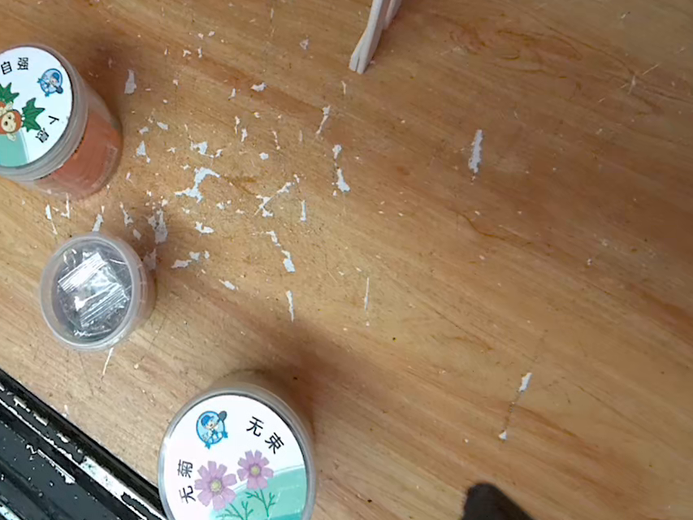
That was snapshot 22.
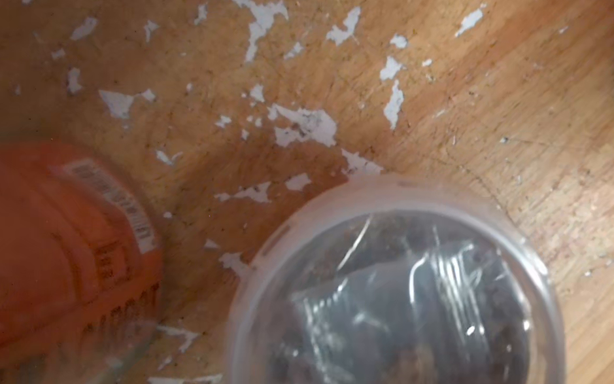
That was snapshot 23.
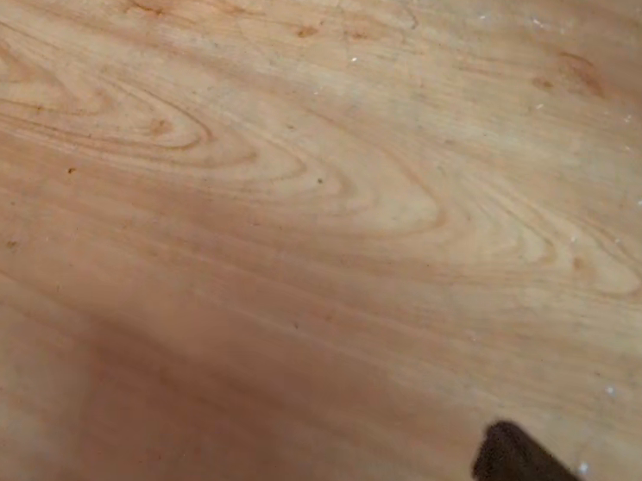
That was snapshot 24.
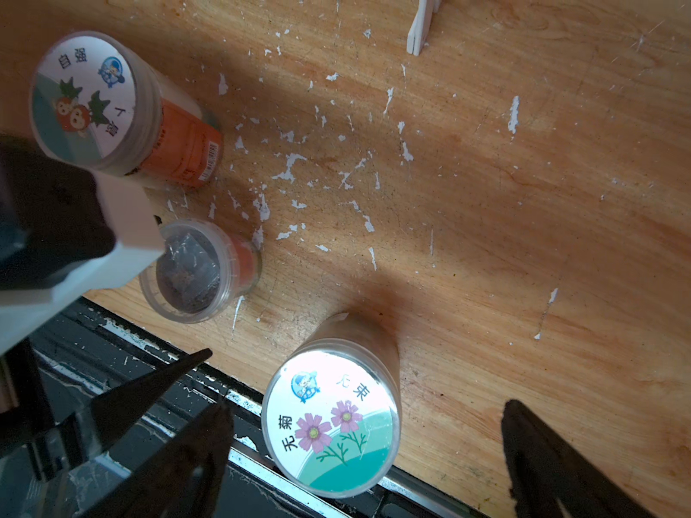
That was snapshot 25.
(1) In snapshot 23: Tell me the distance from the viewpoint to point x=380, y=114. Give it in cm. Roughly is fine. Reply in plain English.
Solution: 14 cm or so.
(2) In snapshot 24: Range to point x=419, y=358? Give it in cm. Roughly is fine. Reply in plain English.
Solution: That's 20 cm.
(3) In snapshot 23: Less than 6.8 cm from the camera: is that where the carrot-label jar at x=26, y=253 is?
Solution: no
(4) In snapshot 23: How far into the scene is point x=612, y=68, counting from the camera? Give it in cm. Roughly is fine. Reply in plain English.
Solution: Maybe 13 cm.
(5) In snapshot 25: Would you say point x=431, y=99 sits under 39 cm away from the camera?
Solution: yes
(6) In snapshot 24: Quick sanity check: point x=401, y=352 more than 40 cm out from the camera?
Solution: no
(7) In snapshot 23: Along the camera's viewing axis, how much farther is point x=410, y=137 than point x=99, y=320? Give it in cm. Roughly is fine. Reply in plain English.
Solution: About 2 cm.
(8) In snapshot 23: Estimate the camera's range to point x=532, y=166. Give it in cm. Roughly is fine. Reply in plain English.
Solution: It's 14 cm away.
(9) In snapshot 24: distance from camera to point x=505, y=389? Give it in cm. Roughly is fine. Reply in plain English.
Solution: Point x=505, y=389 sits about 20 cm away.
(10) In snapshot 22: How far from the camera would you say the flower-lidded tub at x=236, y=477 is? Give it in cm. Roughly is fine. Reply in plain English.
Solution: 29 cm.
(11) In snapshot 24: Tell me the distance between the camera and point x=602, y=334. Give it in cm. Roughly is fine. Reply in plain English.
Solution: Approximately 21 cm.
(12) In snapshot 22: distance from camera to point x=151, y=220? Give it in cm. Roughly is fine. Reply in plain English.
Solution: Around 38 cm.
